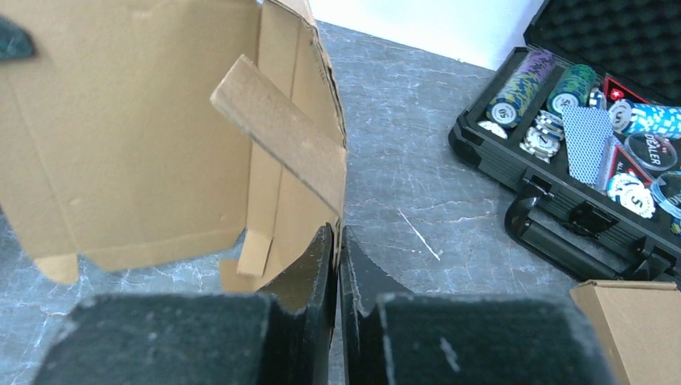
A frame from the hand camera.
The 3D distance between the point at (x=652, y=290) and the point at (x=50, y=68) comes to 46.8 cm.
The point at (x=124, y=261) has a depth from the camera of 29.8 cm.
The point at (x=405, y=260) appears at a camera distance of 34.7 cm.
